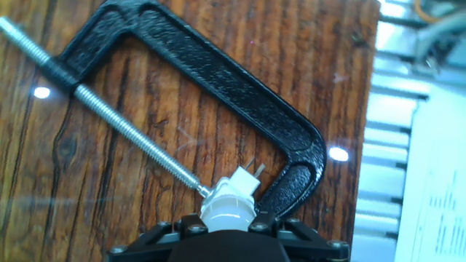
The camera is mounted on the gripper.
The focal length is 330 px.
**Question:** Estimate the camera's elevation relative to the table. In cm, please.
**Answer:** 35.8cm.

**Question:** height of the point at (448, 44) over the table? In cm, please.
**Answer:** 1.6cm.

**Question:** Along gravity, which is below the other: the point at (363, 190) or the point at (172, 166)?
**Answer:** The point at (363, 190).

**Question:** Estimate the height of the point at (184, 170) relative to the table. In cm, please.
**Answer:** 1.7cm.

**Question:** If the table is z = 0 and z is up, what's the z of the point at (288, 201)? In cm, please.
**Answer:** 1.6cm.

